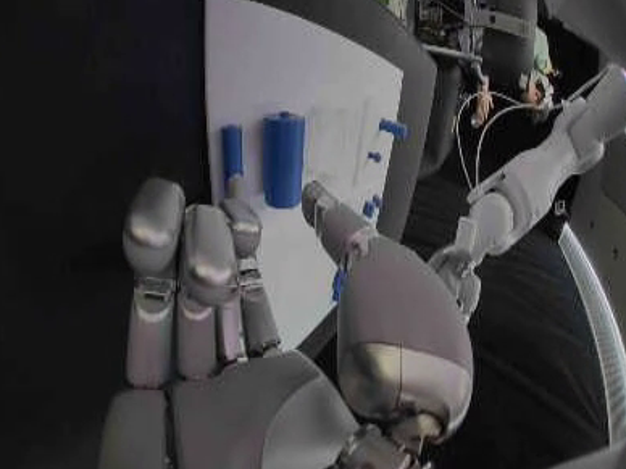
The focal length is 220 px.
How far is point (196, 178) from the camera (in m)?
0.150
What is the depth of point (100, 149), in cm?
9.7
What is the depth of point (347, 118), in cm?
24.6
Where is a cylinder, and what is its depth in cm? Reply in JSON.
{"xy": [281, 139], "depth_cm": 15.2}
